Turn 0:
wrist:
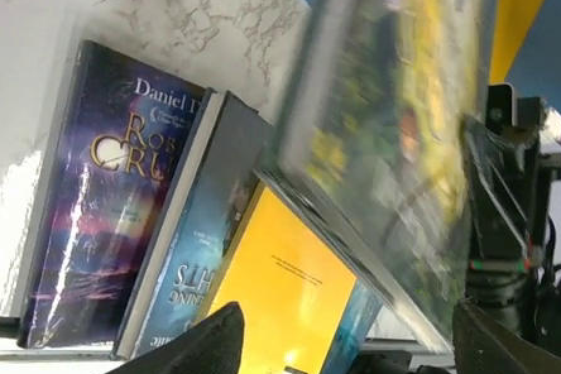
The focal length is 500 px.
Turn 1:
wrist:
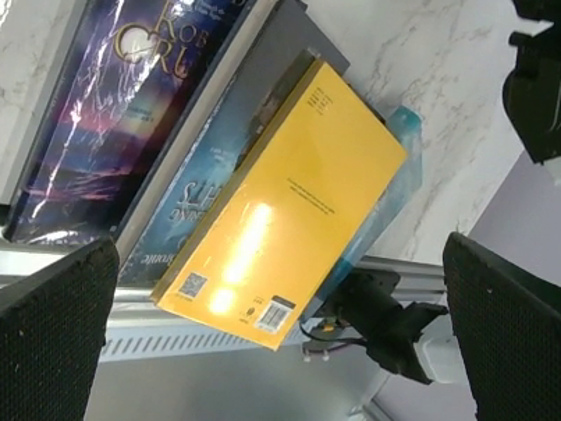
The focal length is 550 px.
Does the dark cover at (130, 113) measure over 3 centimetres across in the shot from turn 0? yes
